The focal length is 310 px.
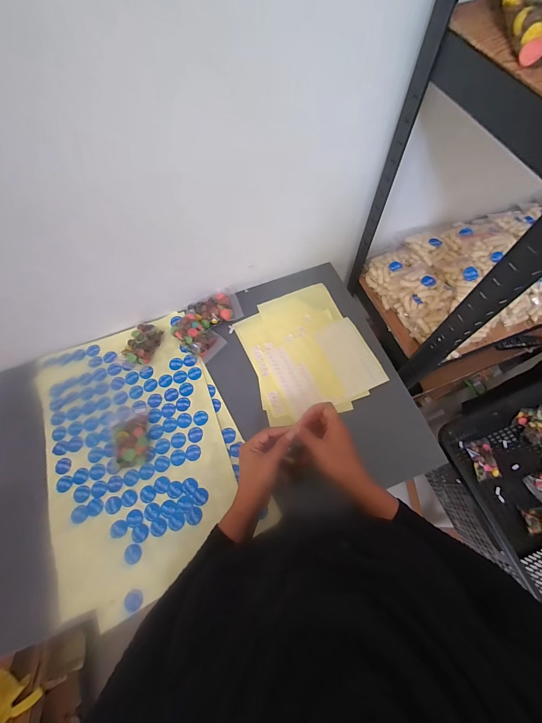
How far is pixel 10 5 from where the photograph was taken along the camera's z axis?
281 mm

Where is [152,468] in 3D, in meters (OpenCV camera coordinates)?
(-0.211, 0.191, 0.549)

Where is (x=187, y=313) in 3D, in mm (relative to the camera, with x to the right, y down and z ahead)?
(-181, -104, 664)

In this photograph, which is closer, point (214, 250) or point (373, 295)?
point (214, 250)

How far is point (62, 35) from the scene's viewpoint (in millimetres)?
328

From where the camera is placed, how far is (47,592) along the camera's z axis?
49.6 cm

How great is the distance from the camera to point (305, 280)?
70.6 centimetres

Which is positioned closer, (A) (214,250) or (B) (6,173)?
(B) (6,173)

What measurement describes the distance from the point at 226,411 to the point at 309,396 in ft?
0.535

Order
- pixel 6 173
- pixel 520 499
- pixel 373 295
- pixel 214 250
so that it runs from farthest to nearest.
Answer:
pixel 520 499 → pixel 373 295 → pixel 214 250 → pixel 6 173

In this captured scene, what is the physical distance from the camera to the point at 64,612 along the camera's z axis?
0.470 m

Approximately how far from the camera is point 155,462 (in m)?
0.552

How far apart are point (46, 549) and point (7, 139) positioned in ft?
1.973

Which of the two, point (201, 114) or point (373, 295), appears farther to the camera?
point (373, 295)

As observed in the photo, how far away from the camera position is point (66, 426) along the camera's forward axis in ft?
1.883

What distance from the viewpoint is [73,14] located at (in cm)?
33.0

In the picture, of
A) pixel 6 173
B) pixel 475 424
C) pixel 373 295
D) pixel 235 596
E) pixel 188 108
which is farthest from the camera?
pixel 475 424

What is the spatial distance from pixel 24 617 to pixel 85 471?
219 millimetres

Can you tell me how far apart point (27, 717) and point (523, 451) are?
4.886 feet

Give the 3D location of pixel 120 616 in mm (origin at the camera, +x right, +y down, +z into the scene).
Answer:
(-226, 384, 464)

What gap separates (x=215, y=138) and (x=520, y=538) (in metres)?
1.139

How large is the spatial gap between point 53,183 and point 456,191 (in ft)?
2.608

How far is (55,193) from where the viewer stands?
1.327 ft
